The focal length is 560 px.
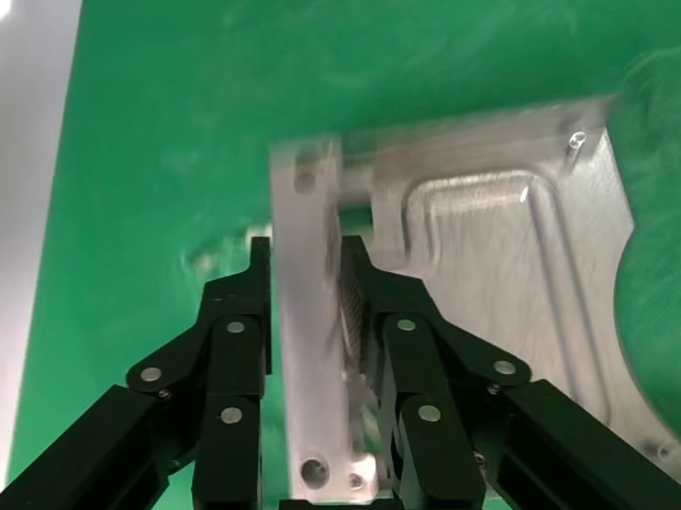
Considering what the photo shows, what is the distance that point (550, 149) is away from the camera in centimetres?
19.4

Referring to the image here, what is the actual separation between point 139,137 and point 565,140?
0.547ft

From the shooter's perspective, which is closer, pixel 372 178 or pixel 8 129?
pixel 372 178

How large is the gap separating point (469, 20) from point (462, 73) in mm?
23

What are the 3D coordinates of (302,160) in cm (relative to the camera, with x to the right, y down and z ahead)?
(-1.2, -3.0, 17.5)

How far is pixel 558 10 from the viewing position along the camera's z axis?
207 millimetres

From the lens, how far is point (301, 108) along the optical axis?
0.221m

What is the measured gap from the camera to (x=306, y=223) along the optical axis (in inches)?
6.56

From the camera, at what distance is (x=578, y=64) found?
0.660 feet

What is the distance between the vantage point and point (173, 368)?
0.352 feet

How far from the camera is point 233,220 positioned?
0.697 feet

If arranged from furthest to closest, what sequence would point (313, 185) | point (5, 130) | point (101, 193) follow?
1. point (5, 130)
2. point (101, 193)
3. point (313, 185)

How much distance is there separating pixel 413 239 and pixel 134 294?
0.110 metres

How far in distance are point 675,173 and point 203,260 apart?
0.163 m

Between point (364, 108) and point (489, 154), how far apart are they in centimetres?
5.1

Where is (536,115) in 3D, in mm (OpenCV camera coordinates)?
(63, -46, 190)

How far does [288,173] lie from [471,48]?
92 mm

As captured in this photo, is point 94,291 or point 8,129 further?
point 8,129

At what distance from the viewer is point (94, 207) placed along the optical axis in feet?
0.744

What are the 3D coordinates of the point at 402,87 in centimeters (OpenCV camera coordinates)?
(2.3, -6.4, 21.4)

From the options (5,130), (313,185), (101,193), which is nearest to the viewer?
(313,185)

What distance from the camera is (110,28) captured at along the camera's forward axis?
0.254m
